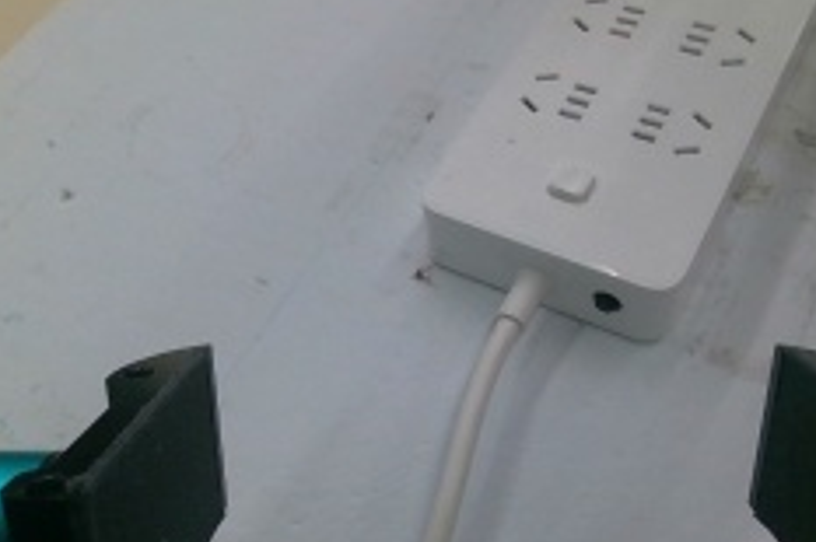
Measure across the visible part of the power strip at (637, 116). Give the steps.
Actual span ≈ 8.3 cm
Edges: (520, 60), (738, 164)
Span in the image = √((738 - 520)² + (164 - 60)²) = 242 px
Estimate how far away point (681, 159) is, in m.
0.23
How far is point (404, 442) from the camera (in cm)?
23.6
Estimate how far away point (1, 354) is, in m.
0.27
